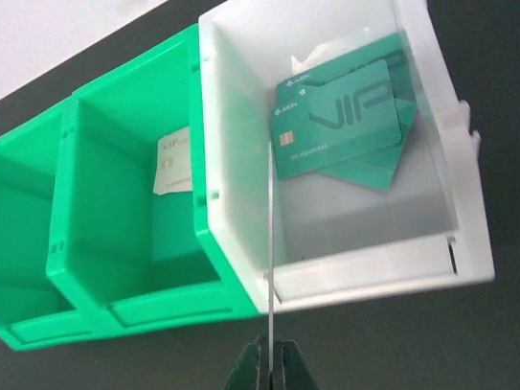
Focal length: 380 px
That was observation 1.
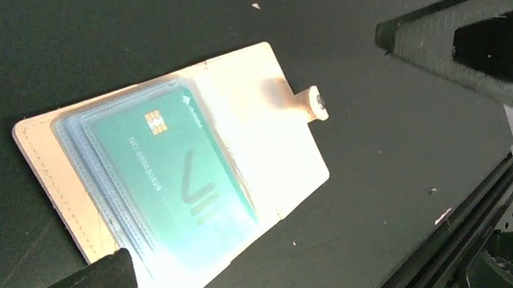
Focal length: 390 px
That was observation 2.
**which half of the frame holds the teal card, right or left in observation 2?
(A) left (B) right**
A

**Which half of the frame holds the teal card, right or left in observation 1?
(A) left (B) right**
B

